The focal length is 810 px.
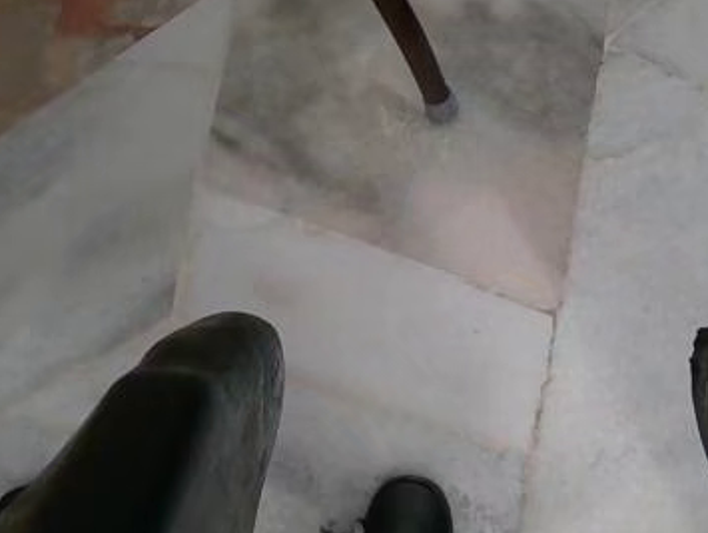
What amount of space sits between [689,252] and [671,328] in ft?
0.214

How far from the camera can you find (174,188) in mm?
710

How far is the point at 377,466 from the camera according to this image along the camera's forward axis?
64.9cm

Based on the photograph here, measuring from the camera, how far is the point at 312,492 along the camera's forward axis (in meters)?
0.654

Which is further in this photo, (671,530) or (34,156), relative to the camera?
(34,156)

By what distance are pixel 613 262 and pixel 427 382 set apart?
182 mm

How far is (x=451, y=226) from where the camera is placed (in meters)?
0.668

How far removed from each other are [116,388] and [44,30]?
0.395 metres

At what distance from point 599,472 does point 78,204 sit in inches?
19.44

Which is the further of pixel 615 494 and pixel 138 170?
pixel 138 170

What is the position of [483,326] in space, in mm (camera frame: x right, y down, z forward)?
(106, 49, 652)

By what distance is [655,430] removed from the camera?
2.044ft

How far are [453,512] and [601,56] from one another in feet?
1.309

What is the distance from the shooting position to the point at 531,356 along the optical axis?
643mm

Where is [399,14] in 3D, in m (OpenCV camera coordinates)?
(0.033, -0.178, 0.572)

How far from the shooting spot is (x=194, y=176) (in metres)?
0.708

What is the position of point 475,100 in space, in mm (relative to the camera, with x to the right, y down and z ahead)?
(103, -140, 678)

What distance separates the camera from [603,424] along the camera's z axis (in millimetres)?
629

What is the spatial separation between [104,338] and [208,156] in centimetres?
17.7

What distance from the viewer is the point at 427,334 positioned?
658 mm

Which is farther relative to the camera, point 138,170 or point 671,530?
point 138,170
